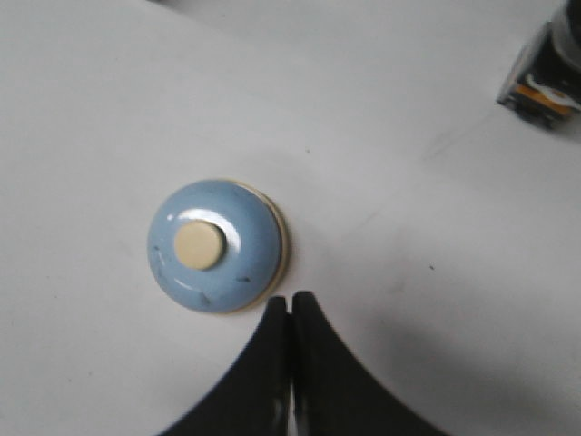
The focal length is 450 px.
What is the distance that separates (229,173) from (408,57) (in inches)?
4.29

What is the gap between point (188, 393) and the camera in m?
0.215

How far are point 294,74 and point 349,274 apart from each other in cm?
10.6

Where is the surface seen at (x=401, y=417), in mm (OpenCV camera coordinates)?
(16, 30, 64)

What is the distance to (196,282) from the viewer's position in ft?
0.612

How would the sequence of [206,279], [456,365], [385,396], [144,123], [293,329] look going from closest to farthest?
[385,396]
[293,329]
[206,279]
[456,365]
[144,123]

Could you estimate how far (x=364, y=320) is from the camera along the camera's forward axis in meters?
0.215

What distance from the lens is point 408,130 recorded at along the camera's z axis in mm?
225

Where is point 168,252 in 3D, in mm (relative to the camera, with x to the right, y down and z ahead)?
(-50, 19, 187)

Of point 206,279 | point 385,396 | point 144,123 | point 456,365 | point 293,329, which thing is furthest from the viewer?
point 144,123

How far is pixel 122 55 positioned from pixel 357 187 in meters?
0.144

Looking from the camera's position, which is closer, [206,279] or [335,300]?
[206,279]

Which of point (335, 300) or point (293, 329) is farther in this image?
point (335, 300)

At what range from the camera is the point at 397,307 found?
0.704 feet

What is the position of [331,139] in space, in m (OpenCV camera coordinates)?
(0.022, -0.035, 0.227)

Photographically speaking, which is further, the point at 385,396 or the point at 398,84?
the point at 398,84

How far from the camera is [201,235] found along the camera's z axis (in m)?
0.181

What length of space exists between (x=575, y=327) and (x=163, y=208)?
0.642 ft

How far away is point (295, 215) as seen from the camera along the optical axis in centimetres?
22.3

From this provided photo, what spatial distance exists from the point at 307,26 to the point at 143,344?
181mm

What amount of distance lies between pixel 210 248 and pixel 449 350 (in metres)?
0.122

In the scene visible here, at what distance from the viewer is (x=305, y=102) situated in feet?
0.757

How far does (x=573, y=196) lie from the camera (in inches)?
8.51
